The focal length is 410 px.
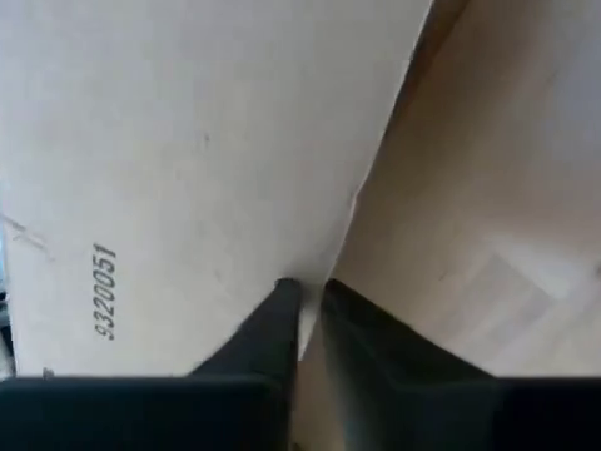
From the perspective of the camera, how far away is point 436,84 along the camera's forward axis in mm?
141

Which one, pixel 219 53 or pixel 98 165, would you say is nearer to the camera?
pixel 219 53

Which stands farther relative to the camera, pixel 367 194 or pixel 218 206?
pixel 367 194

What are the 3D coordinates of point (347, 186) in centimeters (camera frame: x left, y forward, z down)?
(-1.1, 9.8, -0.9)

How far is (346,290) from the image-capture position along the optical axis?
0.098 meters

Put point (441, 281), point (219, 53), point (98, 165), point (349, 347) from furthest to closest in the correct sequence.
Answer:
point (441, 281) → point (98, 165) → point (219, 53) → point (349, 347)

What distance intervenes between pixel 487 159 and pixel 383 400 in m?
0.099

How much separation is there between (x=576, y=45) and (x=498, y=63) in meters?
0.019

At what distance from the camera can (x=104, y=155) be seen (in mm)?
122

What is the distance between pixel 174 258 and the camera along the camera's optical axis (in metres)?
0.121

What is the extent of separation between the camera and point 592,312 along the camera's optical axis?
0.404 ft

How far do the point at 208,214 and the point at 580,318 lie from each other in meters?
0.115

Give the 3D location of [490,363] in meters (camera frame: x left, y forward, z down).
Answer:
(-0.067, 0.147, 0.049)

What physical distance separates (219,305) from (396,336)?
0.062 m

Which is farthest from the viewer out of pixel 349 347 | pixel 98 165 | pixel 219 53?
pixel 98 165

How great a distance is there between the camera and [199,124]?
0.352 ft

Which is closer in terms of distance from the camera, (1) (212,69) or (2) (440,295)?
(1) (212,69)

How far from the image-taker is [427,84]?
0.468 ft

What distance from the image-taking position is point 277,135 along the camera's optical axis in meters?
0.101

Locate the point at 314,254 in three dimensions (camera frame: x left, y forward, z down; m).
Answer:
(-0.004, 0.104, 0.008)

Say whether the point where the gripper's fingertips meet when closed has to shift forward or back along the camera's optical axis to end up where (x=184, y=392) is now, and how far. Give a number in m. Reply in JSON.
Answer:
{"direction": "back", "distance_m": 0.076}

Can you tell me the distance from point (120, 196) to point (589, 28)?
139 millimetres

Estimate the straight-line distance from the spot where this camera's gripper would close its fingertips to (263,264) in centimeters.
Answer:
1.6

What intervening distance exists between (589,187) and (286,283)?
0.295 feet

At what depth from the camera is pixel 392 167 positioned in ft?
0.517

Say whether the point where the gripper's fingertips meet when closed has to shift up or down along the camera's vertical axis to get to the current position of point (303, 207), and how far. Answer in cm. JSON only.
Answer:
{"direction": "up", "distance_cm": 2.5}

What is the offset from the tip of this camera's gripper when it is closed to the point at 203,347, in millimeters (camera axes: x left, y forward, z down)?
(34, 16, 18)
